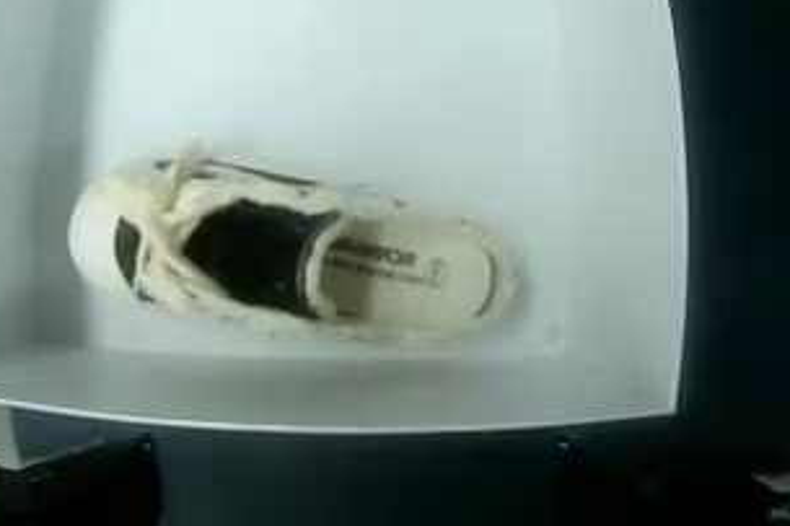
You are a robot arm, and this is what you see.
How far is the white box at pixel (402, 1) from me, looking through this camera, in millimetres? 344 mm.
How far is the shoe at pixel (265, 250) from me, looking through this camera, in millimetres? 269 mm.
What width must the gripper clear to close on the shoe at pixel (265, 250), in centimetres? 7.8 cm.
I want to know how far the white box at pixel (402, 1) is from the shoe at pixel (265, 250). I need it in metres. 0.200 m.
